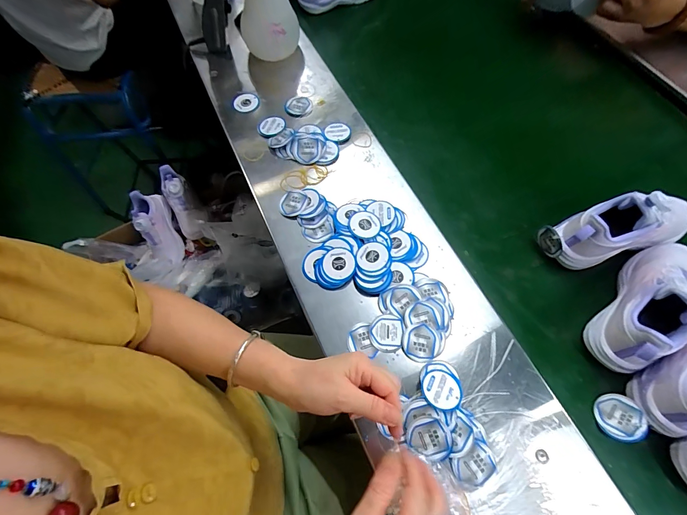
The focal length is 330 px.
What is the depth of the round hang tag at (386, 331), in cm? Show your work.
Edges: (386, 314), (386, 352)
True size: about 5.1 cm
Size in the image = 352 - 314 = 38 px
Depth = focal length * true size / size in the image = 330 * 5.1 / 38 = 44.3 cm
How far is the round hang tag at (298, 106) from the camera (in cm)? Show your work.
Edges: (284, 106), (312, 106)
True size: about 5.1 cm
Size in the image = 312 - 284 = 28 px
Depth = focal length * true size / size in the image = 330 * 5.1 / 28 = 60.1 cm
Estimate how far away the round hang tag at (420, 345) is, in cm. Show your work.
Edges: (402, 343), (444, 343)
True size: about 5.4 cm
Size in the image = 444 - 402 = 42 px
Depth = focal length * true size / size in the image = 330 * 5.4 / 42 = 42.4 cm
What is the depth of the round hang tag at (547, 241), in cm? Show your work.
Edges: (540, 228), (558, 255)
True size: about 4.9 cm
Size in the image = sqrt((558 - 540)^2 + (255 - 228)^2) = 32 px
Depth = focal length * true size / size in the image = 330 * 4.9 / 32 = 50.5 cm
